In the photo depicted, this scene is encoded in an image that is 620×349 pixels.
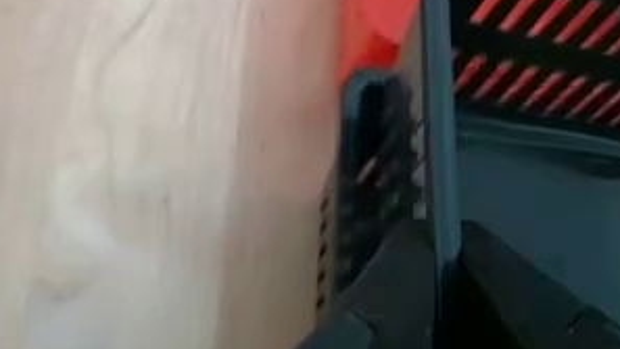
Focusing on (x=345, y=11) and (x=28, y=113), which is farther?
(x=345, y=11)

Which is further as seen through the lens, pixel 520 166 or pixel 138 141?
pixel 138 141

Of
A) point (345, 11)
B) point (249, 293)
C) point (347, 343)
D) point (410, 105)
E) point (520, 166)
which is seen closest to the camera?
point (347, 343)

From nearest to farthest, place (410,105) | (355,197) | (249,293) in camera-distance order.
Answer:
(410,105), (355,197), (249,293)

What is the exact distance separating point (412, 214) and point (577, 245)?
2.94 inches

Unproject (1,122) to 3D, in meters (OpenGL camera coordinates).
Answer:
(-0.080, 0.014, -0.184)

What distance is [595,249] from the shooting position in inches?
6.57

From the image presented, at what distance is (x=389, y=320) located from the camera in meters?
0.072

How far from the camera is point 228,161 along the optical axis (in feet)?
0.657

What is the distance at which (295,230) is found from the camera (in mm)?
199

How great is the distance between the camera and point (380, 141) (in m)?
0.142

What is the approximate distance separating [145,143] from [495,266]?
130 millimetres

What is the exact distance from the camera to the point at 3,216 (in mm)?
176

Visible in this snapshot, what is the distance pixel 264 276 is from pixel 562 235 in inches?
3.19

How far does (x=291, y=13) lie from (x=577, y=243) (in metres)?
0.118

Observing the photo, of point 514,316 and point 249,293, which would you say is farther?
point 249,293

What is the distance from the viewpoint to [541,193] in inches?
6.57

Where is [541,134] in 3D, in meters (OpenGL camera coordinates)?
(0.060, 0.010, -0.171)

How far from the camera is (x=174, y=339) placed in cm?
17.9

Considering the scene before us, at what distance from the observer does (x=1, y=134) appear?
0.183m

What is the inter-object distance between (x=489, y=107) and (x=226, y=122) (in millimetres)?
80

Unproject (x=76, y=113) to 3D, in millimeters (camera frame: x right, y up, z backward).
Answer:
(-63, 17, -191)

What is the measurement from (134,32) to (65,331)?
0.284 ft
